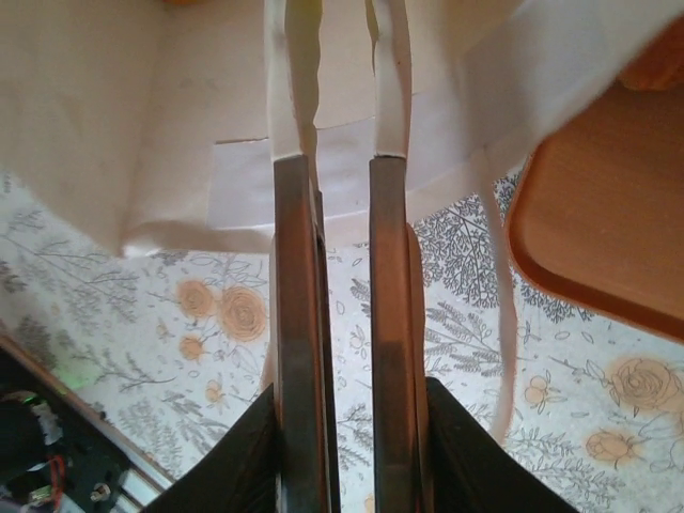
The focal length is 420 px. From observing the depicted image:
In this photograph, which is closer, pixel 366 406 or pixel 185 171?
pixel 185 171

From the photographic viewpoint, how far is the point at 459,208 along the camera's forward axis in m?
0.232

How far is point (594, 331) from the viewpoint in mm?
216

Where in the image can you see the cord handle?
(501,320)

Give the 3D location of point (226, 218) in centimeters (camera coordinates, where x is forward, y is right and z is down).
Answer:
(15.9, -4.5, -1.6)

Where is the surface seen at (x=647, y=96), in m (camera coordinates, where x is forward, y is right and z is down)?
(0.191, 0.141, -0.076)

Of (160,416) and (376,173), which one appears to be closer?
(376,173)

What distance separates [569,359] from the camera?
0.728ft

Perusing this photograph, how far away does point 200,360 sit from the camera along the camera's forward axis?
1.016ft

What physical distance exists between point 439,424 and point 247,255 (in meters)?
0.233

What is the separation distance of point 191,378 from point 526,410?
0.233m

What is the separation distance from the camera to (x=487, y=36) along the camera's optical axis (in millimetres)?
129

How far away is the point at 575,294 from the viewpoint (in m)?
0.211

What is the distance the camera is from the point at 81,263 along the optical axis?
0.340 m

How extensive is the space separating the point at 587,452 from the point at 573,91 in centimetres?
20.8

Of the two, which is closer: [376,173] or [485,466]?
[485,466]

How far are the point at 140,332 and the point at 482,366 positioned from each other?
0.256 m

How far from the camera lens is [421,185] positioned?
13.6 cm
